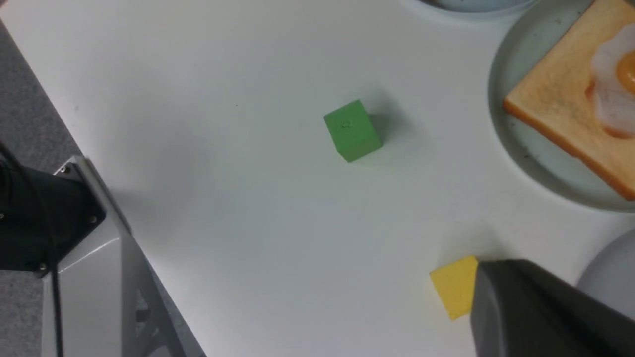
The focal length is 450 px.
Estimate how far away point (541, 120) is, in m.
0.342
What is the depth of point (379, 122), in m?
0.402
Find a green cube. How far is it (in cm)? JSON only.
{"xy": [355, 139], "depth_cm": 37.0}
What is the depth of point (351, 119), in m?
0.374
